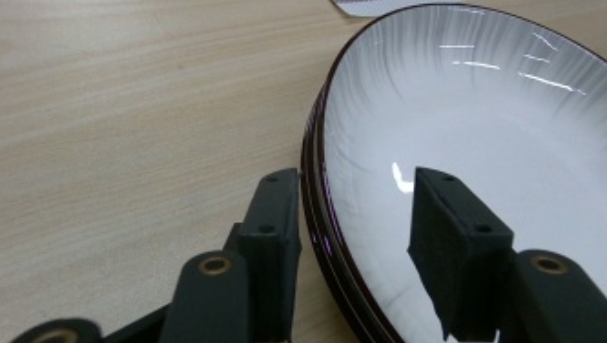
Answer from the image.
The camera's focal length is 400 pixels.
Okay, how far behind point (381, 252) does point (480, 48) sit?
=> 1.8 inches
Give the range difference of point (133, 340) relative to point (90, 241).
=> -3.1 inches
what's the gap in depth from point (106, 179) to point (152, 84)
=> 1.1 inches
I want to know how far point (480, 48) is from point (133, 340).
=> 7.4 inches
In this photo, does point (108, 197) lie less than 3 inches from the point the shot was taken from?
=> no
